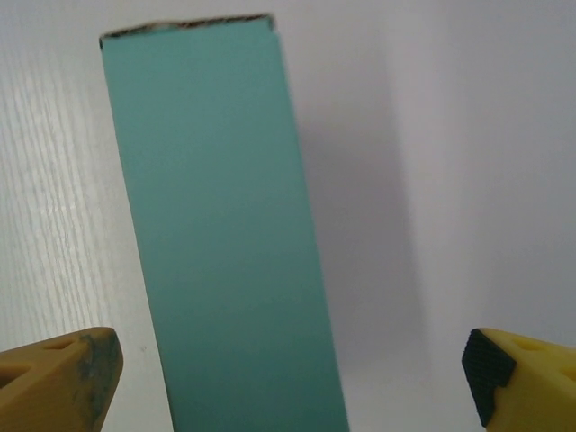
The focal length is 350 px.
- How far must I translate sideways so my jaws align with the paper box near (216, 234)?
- Left: 1.8 cm.
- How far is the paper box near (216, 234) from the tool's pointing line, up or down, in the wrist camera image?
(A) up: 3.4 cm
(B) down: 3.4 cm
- A
